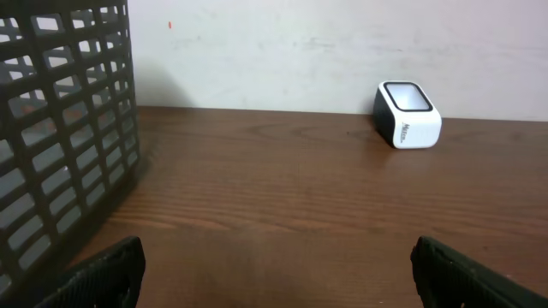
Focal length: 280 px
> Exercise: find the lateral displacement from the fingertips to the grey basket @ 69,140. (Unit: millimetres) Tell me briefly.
Probably 174mm left.
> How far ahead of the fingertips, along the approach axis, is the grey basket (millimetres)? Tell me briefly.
The grey basket: 144mm.
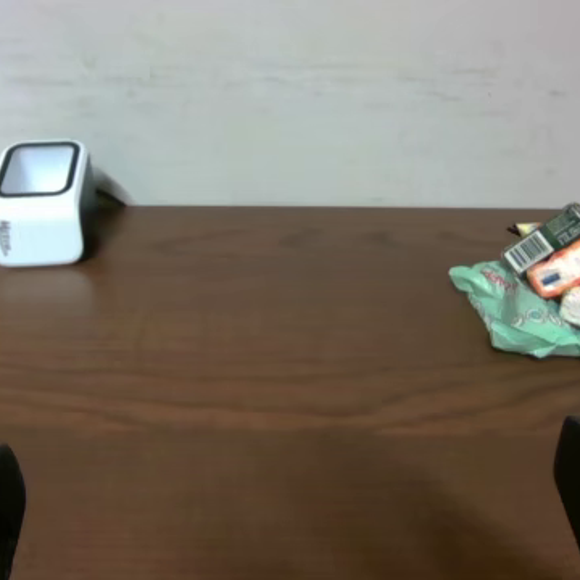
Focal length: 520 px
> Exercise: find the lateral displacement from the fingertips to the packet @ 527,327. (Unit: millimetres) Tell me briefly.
Probably 177mm right.
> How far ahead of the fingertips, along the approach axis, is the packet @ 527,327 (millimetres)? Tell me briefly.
The packet @ 527,327: 252mm.
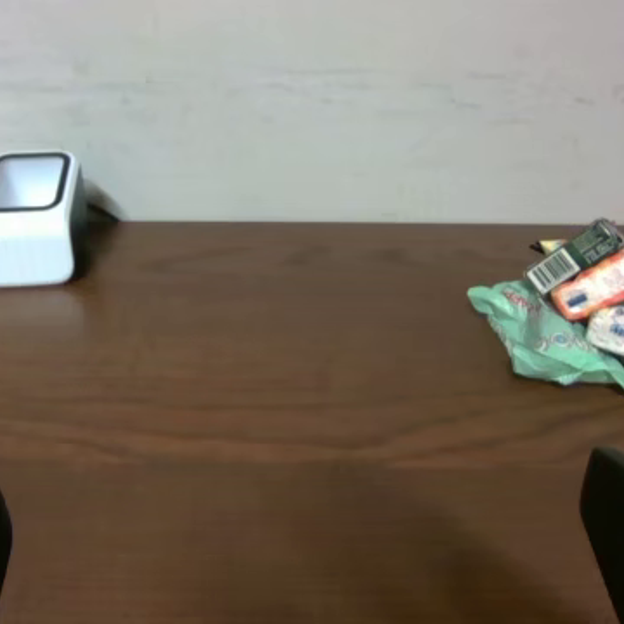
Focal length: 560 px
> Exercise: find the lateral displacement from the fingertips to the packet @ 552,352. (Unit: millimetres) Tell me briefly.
Probably 177mm right.
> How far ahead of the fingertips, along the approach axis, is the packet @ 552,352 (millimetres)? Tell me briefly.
The packet @ 552,352: 252mm.
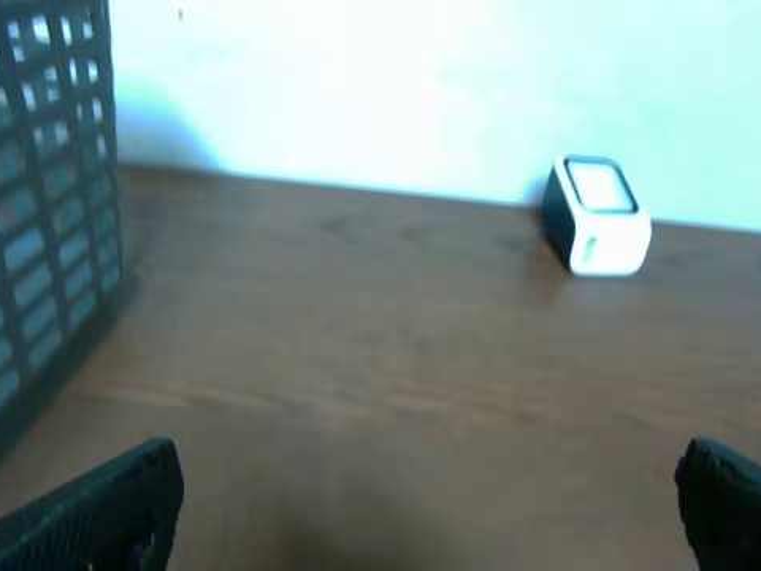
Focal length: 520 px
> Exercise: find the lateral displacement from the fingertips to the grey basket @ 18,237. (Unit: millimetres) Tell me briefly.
Probably 201mm left.
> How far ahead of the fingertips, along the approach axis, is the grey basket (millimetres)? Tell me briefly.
The grey basket: 166mm.
